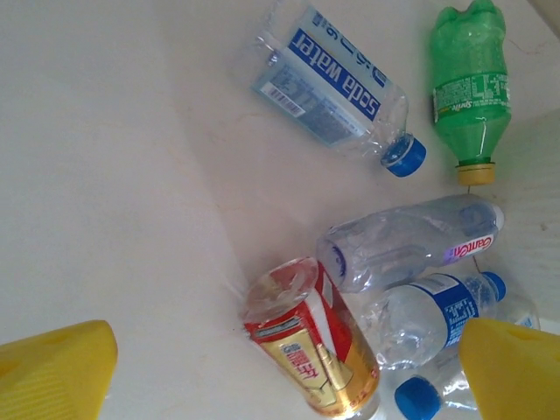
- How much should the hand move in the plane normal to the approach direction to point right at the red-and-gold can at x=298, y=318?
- 0.008 meters right / 0.068 meters down.
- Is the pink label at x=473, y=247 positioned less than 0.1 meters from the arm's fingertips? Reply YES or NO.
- NO.
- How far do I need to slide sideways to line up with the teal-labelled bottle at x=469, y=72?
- 0.158 meters right.
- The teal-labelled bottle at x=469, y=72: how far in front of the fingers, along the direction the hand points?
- 0.245 meters.
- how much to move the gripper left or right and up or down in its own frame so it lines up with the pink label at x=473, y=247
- 0.156 meters right / 0.078 meters down.
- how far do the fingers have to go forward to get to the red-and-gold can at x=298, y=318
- 0.079 meters.
